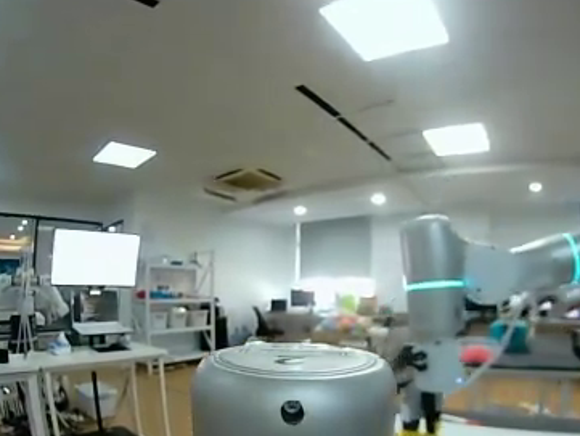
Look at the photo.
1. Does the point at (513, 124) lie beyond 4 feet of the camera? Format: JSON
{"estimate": true}
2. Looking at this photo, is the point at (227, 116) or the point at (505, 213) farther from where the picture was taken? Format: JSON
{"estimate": "point at (505, 213)"}
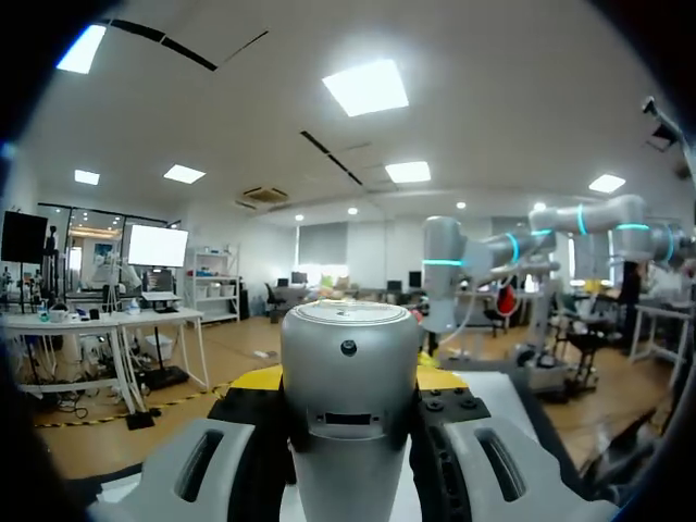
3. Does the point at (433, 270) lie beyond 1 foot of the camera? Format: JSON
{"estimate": true}
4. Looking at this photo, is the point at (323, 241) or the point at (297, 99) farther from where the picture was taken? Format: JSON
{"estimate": "point at (323, 241)"}
